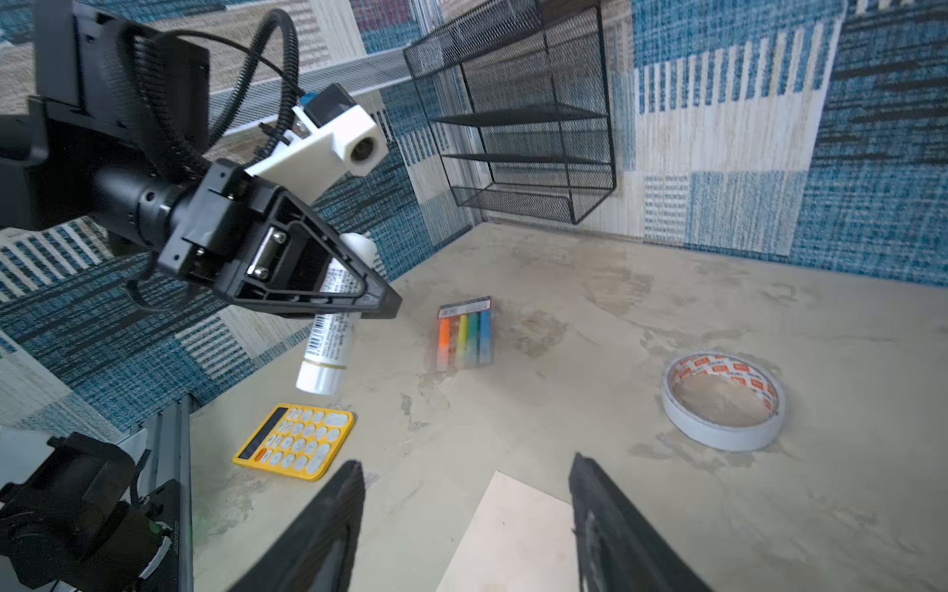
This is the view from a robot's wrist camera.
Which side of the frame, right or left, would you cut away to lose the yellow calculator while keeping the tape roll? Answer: left
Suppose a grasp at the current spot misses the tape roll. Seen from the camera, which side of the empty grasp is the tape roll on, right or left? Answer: right
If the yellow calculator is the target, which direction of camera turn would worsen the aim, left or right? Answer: right
